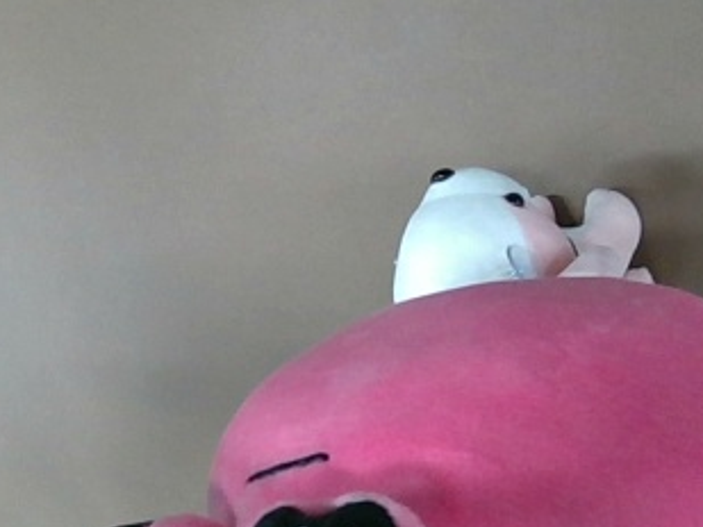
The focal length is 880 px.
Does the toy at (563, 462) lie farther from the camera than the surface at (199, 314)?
No.
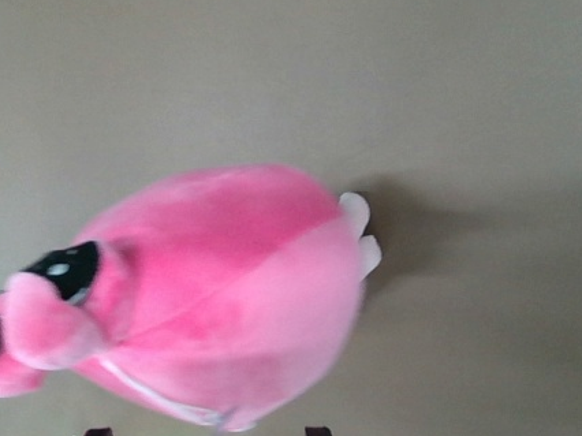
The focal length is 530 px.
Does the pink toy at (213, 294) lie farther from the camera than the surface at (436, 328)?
No.
